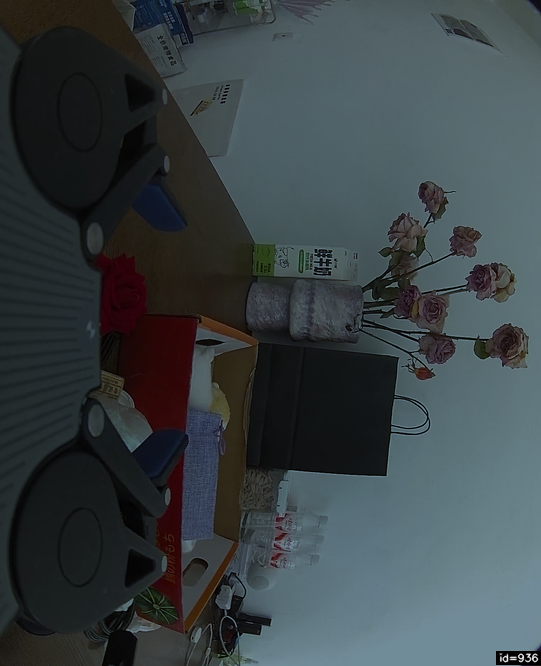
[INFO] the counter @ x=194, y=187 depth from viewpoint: 36 centimeters.
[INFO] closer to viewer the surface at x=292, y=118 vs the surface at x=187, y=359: The surface at x=187, y=359.
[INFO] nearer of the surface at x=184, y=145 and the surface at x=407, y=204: The surface at x=184, y=145.
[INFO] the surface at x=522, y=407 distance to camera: 61 centimeters.
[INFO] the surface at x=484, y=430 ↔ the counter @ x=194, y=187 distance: 84 centimeters.
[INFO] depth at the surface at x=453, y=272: 70 centimeters.
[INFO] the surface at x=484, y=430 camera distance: 63 centimeters.
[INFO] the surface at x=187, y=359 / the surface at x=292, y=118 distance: 97 centimeters.
